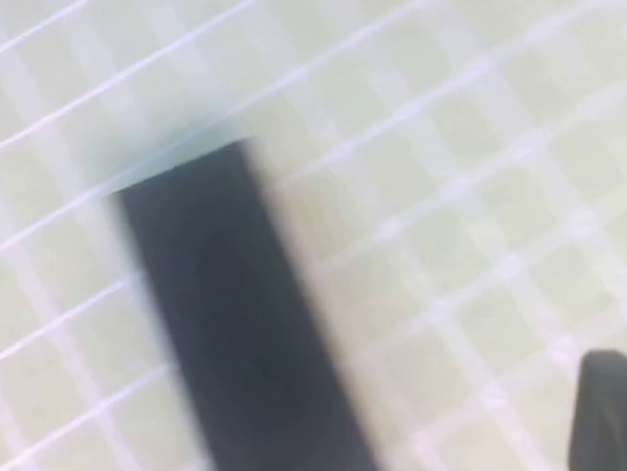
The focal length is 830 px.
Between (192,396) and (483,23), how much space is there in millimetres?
254

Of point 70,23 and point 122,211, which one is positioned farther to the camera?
point 70,23

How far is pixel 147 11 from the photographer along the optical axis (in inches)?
18.77

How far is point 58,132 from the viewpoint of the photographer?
1.509ft

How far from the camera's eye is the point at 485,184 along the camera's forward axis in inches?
17.10

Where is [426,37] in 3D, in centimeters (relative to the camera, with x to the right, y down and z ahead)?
(6.2, -10.8, 45.9)

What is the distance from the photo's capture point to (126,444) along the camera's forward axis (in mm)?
409

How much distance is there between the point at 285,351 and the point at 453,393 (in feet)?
0.300

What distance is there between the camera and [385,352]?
0.413 metres

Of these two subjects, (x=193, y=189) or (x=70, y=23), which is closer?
(x=193, y=189)

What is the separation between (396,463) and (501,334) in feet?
0.272

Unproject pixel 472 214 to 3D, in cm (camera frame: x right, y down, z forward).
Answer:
(8.3, -1.1, 43.1)

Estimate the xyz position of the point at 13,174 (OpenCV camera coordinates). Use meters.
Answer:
(-0.162, -0.033, 0.455)

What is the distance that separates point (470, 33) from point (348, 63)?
0.224ft

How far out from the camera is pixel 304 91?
456 mm

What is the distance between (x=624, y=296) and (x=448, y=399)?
0.336 feet

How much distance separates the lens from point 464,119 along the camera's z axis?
44.5 centimetres

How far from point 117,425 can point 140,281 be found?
7.4 cm

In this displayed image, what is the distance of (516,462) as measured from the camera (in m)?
0.396

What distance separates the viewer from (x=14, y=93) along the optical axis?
468 millimetres
